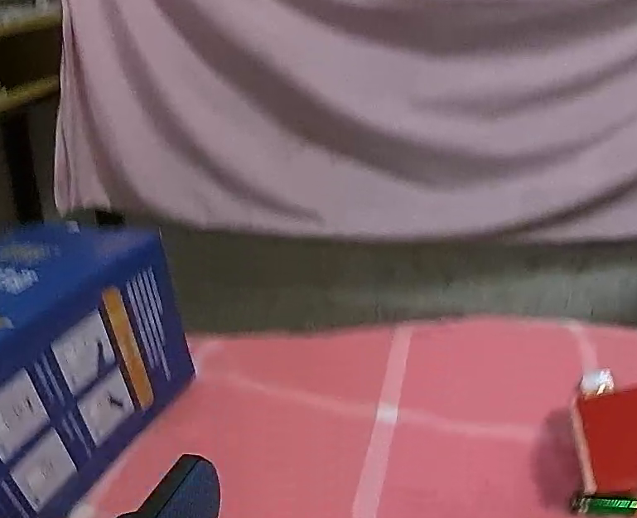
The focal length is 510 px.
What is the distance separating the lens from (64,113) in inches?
35.46

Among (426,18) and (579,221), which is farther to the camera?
(579,221)

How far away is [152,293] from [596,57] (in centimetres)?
88.2

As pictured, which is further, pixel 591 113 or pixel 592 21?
pixel 591 113

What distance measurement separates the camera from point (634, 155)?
2.673 feet

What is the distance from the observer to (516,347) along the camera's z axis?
0.863 ft

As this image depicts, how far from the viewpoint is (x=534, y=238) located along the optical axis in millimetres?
941

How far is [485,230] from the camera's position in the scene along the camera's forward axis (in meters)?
0.944

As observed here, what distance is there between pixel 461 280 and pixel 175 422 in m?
0.974

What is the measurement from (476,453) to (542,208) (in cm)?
80.5

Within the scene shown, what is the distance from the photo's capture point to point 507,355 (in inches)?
10.13

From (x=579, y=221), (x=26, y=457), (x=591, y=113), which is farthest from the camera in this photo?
(x=579, y=221)

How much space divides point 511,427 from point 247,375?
131 mm

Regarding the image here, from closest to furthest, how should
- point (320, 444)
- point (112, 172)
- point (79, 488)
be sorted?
point (79, 488), point (320, 444), point (112, 172)

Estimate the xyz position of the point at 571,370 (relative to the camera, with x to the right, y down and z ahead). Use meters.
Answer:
(0.134, 0.058, 0.242)

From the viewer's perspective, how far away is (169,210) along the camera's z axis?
1.027 metres

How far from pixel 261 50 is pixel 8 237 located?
0.732 m

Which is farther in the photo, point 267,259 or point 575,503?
point 267,259

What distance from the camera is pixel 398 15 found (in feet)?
2.679

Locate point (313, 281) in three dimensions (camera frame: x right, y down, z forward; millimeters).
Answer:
(-12, 51, 1184)

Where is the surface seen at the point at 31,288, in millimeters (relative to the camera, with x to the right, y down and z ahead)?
(-111, 8, 173)

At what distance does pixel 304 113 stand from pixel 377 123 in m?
0.137

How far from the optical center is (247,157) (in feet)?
3.176
